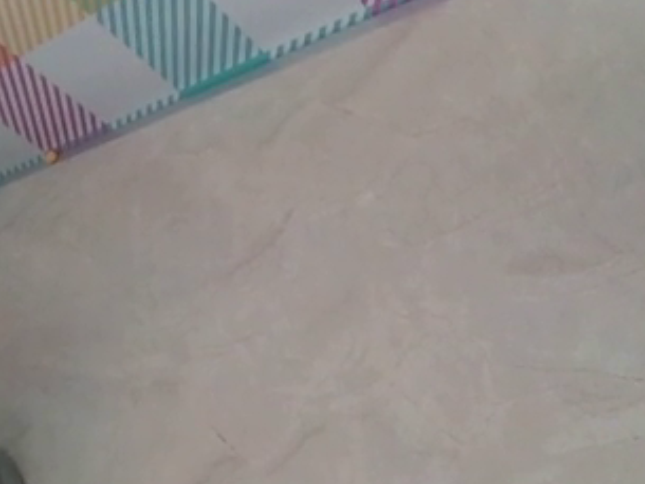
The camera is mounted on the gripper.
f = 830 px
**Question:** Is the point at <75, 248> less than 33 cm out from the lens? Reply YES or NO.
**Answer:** NO.

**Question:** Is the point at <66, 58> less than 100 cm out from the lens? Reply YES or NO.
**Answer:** YES.

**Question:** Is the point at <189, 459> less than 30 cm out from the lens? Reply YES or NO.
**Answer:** NO.

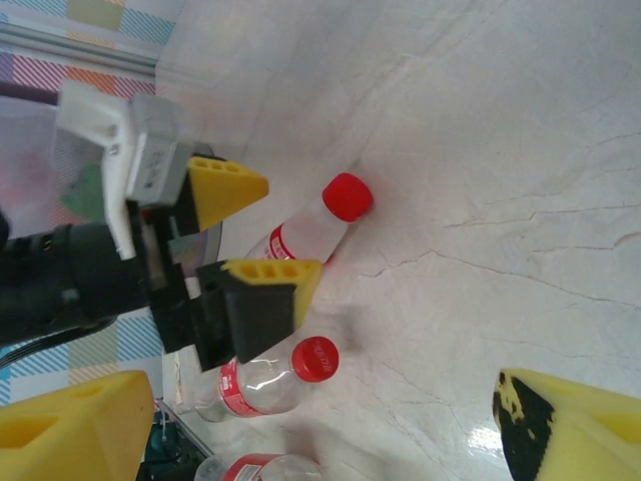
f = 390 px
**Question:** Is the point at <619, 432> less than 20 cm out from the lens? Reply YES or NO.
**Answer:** YES.

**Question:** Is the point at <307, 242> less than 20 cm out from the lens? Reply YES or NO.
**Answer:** NO.

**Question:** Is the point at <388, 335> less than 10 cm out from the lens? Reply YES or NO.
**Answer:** NO.

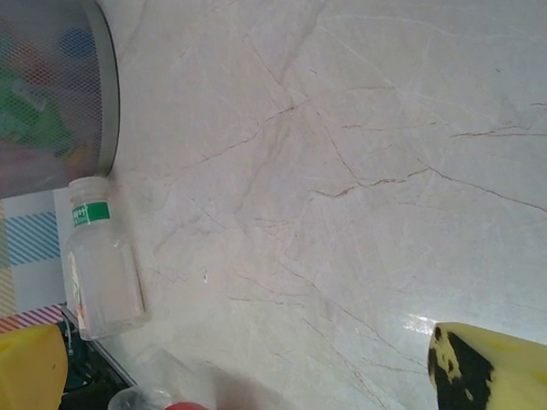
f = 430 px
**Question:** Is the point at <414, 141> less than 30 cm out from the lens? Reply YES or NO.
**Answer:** YES.

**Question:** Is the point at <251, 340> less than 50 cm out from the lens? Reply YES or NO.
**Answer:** YES.

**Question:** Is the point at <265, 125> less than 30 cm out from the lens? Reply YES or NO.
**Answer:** YES.

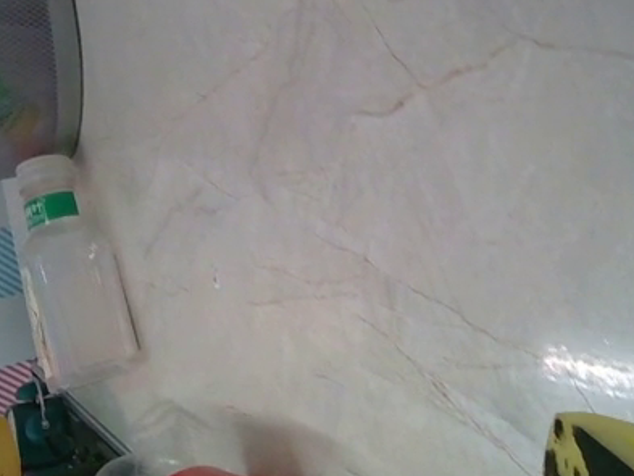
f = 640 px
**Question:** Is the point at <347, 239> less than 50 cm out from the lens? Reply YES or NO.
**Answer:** YES.

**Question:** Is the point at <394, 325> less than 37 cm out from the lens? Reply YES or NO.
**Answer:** YES.

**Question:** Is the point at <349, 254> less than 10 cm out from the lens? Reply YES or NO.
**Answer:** NO.

